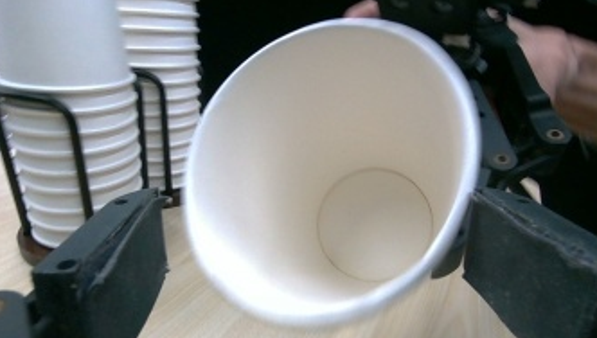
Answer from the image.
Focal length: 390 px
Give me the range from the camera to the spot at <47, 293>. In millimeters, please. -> 62
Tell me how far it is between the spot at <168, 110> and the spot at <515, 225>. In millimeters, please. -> 318
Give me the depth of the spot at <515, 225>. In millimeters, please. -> 79
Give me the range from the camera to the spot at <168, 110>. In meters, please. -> 0.346
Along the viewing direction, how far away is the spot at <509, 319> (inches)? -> 3.2
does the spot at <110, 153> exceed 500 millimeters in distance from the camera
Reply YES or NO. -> NO.
